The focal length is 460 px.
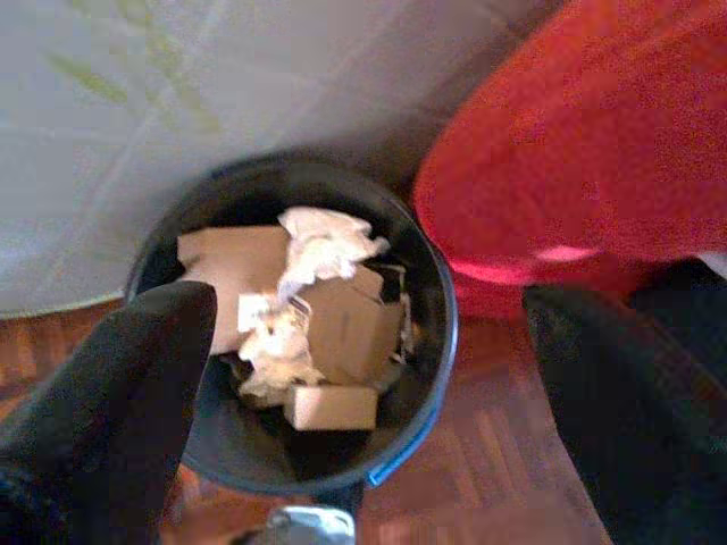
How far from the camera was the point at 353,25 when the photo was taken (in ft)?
1.067

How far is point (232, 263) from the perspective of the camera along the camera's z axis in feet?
1.598

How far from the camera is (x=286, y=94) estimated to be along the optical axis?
382 mm

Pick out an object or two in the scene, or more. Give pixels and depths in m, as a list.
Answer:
- red cushion (568, 149): 0.218 m

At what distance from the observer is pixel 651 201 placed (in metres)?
0.195

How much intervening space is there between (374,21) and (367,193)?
0.536 feet

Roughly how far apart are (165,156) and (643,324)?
423 mm

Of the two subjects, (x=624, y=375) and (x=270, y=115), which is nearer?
(x=624, y=375)

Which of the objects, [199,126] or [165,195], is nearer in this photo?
[199,126]

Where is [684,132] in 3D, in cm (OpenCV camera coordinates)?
(11.5, -4.8, 16.4)

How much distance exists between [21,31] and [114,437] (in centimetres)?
27.9

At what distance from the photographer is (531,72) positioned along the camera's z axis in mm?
237

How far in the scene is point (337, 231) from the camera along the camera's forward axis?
47.5cm

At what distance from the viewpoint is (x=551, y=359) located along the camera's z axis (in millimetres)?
91

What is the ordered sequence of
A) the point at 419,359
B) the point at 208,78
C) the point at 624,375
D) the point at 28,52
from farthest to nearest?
the point at 419,359
the point at 208,78
the point at 28,52
the point at 624,375

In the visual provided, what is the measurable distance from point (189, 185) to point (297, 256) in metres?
0.139

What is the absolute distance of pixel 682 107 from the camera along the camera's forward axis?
16.0 centimetres

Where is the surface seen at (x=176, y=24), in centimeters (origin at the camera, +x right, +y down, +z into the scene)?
(-11.1, -14.5, 27.3)
